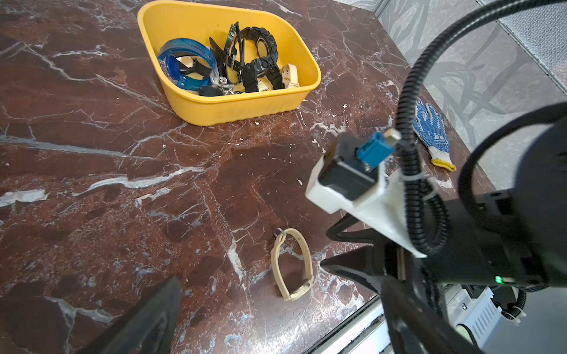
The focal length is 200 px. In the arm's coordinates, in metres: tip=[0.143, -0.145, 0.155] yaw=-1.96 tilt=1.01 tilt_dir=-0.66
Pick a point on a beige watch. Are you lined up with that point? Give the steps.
Beige watch: at (292, 296)
Where the gripper would land if lowered vertically: (229, 287)
Offset right in the image ≈ 0.063 m
Offset up in the image ≈ -0.008 m
Image right, in the arm's axes = (cos(yaw), sin(yaw)) = (cos(-1.96), sin(-1.96)) = (-0.379, -0.925)
Image up, in the arm's axes = (-sin(yaw), cos(yaw)) = (0.925, -0.379)
Move = offset right × image right + offset up × image up = 0.063 × (-0.379, -0.925) + (-0.008) × (0.925, -0.379) = (-0.031, -0.055) m
Target = tip + move = (0.143, -0.145) + (-0.031, -0.055) = (0.112, -0.200) m
Length of the move = √((-0.031)² + (-0.055)²) = 0.063 m
Lined up (within 0.02 m)? 0.063 ≥ 0.02, so no
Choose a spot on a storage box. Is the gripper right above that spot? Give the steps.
Storage box: at (168, 20)
Where the gripper would land if lowered vertically: (229, 287)
Offset right in the image ≈ -0.130 m
Offset up in the image ≈ 0.311 m
Image right, in the arm's axes = (cos(yaw), sin(yaw)) = (cos(-1.96), sin(-1.96)) = (-0.379, -0.925)
Image up, in the arm's axes = (-sin(yaw), cos(yaw)) = (0.925, -0.379)
Move = offset right × image right + offset up × image up = -0.130 × (-0.379, -0.925) + 0.311 × (0.925, -0.379) = (0.337, 0.002) m
Target = tip + move = (0.143, -0.145) + (0.337, 0.002) = (0.480, -0.143) m
Length of the move = √(0.337² + 0.002²) = 0.337 m
Lined up (within 0.02 m)? 0.337 ≥ 0.02, so no
